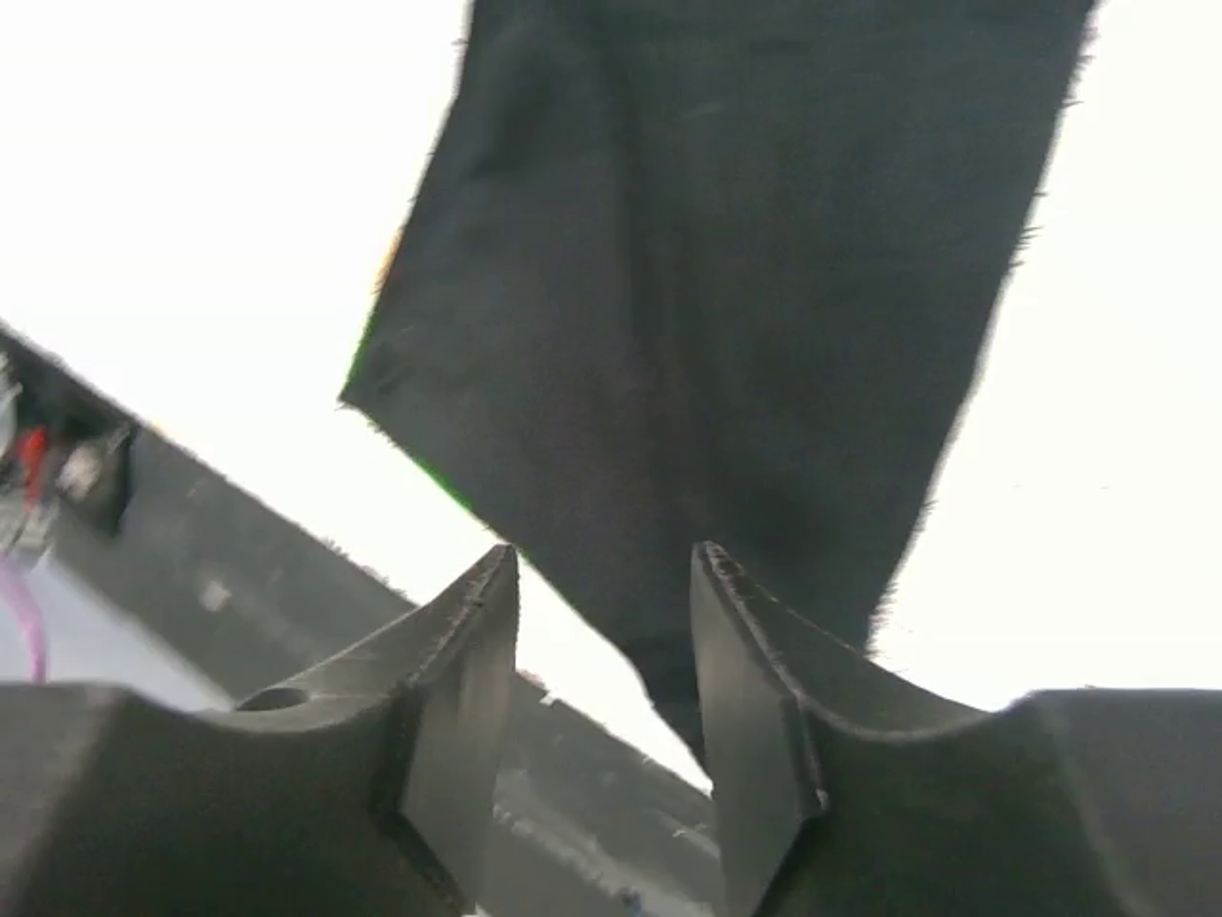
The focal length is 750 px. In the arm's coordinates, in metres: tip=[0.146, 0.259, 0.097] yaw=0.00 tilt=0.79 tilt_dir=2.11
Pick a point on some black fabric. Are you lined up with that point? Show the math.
Black fabric: pixel (711, 237)
Going straight down, the gripper lands at: (732, 480)
Error right in the image ~ -0.009 m
Error up in the image ~ 0.068 m
Image right, in the arm's axes = (cos(yaw), sin(yaw)) = (cos(0.00), sin(0.00)) = (1.000, 0.000)
Image up, in the arm's axes = (-sin(yaw), cos(yaw)) = (0.000, 1.000)
Move = error right * image right + error up * image up = -0.009 * (1.000, 0.000) + 0.068 * (0.000, 1.000) = (-0.009, 0.068) m
Goal = tip + move = (0.146, 0.259) + (-0.009, 0.068) = (0.137, 0.327) m
Length of the move = sqrt((-0.009)**2 + 0.068**2) = 0.069 m
Lined up (within 0.02 m)? 0.069 >= 0.02, so no
